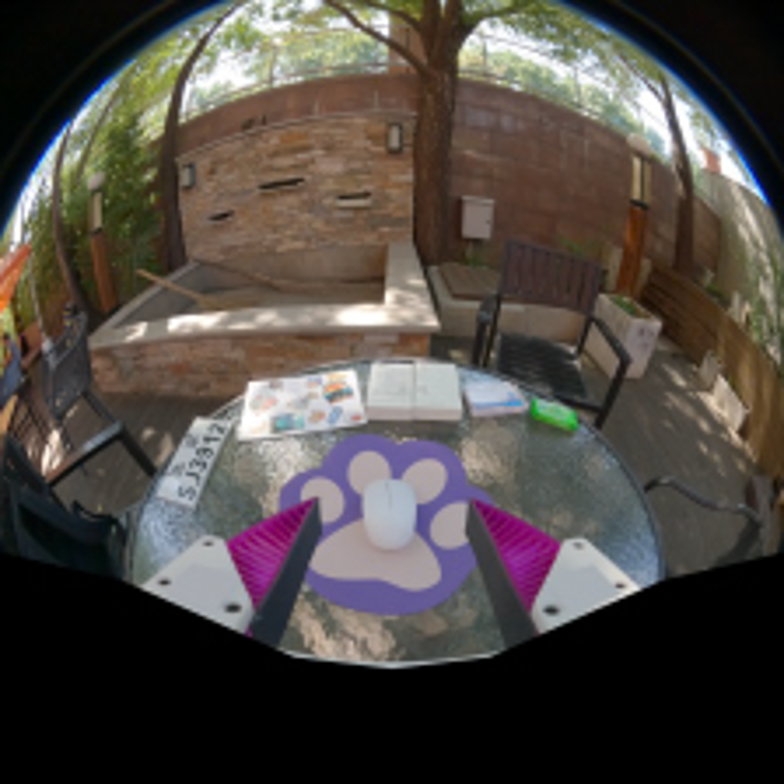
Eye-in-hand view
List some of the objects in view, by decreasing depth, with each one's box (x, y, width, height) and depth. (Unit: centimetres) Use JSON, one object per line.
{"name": "white electrical box", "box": [462, 196, 32, 42], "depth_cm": 265.0}
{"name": "wall lamp", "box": [178, 161, 18, 28], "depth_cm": 203.2}
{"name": "white planter box", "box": [584, 294, 78, 84], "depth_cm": 164.1}
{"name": "black metal chair", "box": [472, 242, 158, 185], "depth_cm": 119.9}
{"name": "blue and white booklet", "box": [462, 374, 66, 42], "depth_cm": 51.1}
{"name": "open white book", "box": [368, 360, 94, 60], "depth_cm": 49.9}
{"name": "green packet", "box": [528, 399, 50, 31], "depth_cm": 47.1}
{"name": "white computer mouse", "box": [364, 480, 52, 70], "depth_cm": 31.8}
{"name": "purple paw-shaped mat", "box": [280, 434, 214, 182], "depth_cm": 29.7}

